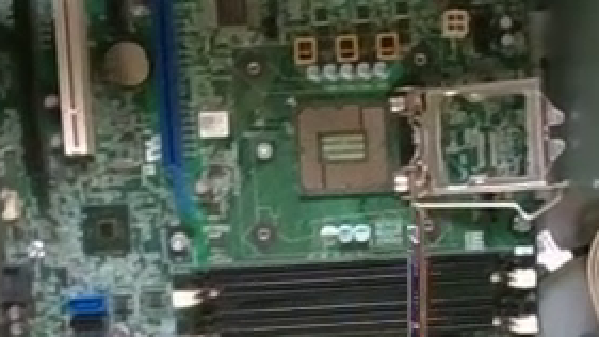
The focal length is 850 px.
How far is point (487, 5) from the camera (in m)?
0.378
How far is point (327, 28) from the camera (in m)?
0.379
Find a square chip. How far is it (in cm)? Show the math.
Position in the image: (344, 139)
Opposite edges: (300, 151), (389, 147)
Apparent size = √((389 - 300)² + (151 - 147)²) = 89 px
Real size ≈ 4.0 cm
Depth = focal length × real size / apparent size = 850 × 4.0 / 89 = 38.2 cm
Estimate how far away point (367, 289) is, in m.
0.384
